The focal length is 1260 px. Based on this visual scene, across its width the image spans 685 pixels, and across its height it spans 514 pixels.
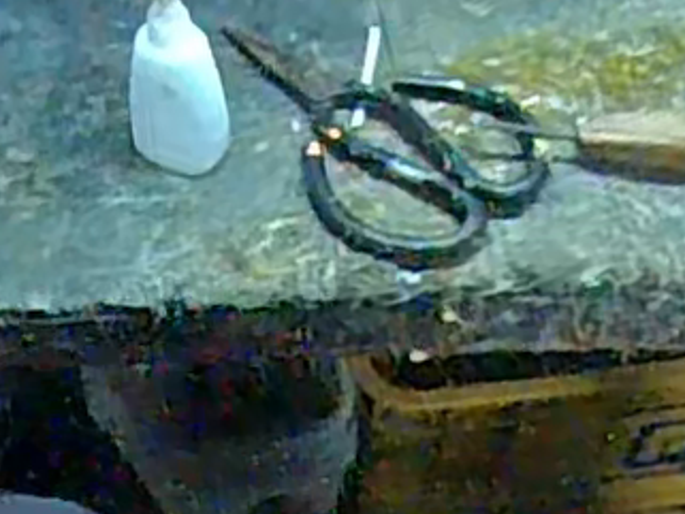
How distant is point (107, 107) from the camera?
0.591m

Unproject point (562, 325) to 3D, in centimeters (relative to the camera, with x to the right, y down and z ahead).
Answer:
(9.4, 3.0, 55.2)

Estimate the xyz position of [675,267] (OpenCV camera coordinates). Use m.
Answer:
(0.138, 0.005, 0.544)

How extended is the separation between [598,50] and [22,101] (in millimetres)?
274

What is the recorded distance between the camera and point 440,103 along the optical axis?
1.925 ft

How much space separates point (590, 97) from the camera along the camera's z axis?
58.7cm

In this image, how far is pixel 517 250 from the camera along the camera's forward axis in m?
0.541

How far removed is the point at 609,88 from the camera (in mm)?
590

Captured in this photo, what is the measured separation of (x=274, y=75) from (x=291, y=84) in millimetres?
10

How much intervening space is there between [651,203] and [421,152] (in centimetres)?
10.1

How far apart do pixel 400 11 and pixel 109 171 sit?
0.172 meters

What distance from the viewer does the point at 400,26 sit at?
2.066 feet

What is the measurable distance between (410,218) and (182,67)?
0.387 ft

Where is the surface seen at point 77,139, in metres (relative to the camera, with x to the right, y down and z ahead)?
(-0.123, -0.055, 0.579)

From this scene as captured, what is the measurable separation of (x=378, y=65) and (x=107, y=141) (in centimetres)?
13.5

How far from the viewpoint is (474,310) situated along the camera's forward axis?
0.542 m

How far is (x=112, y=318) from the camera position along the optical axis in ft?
1.719

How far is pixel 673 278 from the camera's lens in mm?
544
